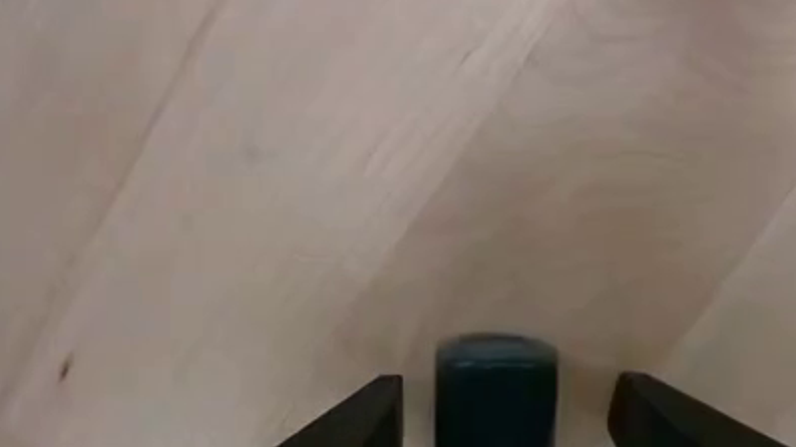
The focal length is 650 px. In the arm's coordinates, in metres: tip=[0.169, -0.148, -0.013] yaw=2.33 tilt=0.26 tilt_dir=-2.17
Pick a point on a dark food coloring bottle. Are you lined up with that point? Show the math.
Dark food coloring bottle: at (496, 445)
Where the gripper would land: (493, 400)
Gap right in the image ≈ 0.001 m
Gap up in the image ≈ -0.002 m
Image right, in the arm's axes = (cos(yaw), sin(yaw)) = (cos(2.33), sin(2.33)) = (-0.688, 0.725)
Image up, in the arm's axes = (-sin(yaw), cos(yaw)) = (-0.725, -0.688)
Move = gap right × image right + gap up × image up = 0.001 × (-0.688, 0.725) + (-0.002) × (-0.725, -0.688) = (0.001, 0.002) m
Goal = tip + move = (0.169, -0.148) + (0.001, 0.002) = (0.170, -0.146) m
Length of the move = √(0.001² + 0.002²) = 0.002 m
Lined up (within 0.02 m)? 0.002 < 0.02, so yes
